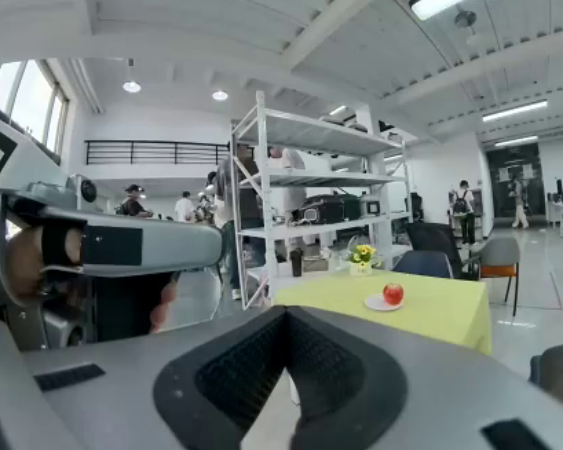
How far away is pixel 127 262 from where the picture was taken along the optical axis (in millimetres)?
94

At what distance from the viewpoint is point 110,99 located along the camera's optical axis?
509.1 cm

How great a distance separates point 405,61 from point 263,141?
2.364 meters

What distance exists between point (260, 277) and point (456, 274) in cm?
152.9

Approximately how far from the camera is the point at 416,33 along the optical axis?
144.3 centimetres

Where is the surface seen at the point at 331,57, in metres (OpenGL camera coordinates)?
(0.589, 1.978, -1.980)

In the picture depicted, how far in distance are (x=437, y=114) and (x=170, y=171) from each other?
7.717 metres

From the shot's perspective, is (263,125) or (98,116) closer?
(263,125)

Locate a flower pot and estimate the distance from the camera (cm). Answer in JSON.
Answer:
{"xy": [359, 260], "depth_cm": 110.0}

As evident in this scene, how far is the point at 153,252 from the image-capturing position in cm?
10.2

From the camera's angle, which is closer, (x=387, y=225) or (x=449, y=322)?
(x=449, y=322)

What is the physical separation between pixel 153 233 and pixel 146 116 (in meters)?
8.300

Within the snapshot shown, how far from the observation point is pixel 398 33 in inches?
58.86

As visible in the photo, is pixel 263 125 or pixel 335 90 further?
pixel 335 90

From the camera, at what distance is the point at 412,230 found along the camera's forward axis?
5.373ft

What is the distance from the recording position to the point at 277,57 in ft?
6.208

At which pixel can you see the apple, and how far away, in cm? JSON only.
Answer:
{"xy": [392, 295], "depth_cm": 71.1}

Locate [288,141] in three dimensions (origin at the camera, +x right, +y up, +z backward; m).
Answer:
(0.068, 0.835, -1.965)

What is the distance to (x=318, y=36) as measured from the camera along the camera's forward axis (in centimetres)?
144.4
